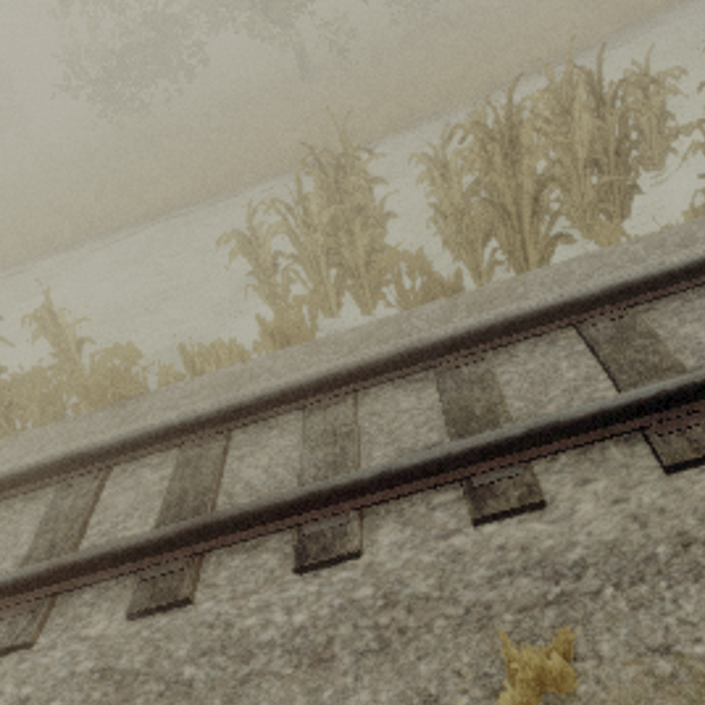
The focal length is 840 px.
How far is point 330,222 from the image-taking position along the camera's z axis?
9518 mm

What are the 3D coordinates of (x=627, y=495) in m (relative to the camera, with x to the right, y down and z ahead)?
(1.37, 0.73, 4.14)

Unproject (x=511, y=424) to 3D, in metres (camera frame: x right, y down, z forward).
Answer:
(0.94, 0.46, 5.02)

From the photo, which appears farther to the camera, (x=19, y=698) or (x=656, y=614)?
(x=19, y=698)

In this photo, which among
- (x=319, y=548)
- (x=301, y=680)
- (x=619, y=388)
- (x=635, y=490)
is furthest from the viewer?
(x=619, y=388)

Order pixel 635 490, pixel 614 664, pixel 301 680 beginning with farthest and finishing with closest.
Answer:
pixel 635 490, pixel 301 680, pixel 614 664

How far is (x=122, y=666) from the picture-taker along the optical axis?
13.8 feet

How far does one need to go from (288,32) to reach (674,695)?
906 inches

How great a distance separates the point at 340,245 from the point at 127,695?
6269mm

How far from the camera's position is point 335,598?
163 inches

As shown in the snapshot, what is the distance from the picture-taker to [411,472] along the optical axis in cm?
470

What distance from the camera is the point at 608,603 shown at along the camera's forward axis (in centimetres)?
371

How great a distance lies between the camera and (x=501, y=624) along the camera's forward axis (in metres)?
3.80

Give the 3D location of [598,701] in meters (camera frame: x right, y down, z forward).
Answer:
(1.01, 1.42, 3.23)

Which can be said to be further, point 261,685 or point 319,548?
point 319,548

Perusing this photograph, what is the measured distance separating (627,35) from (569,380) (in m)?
16.3

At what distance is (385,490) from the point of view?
15.5ft

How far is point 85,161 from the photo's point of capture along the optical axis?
28.8 meters

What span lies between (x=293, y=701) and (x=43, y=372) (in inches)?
239

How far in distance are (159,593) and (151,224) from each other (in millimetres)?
15304

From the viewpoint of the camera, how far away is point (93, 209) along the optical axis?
20.5 metres

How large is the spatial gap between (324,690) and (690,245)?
16.3 ft

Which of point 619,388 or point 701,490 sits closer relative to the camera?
point 701,490
